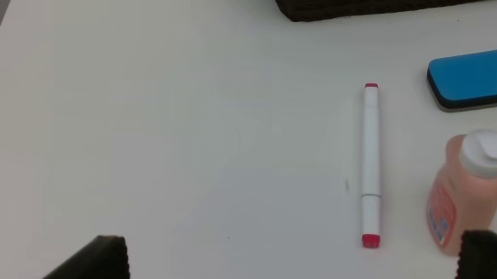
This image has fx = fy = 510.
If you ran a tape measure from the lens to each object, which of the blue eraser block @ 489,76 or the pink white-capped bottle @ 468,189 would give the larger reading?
The blue eraser block.
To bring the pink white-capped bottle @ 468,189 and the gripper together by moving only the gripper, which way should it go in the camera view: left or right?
Right.
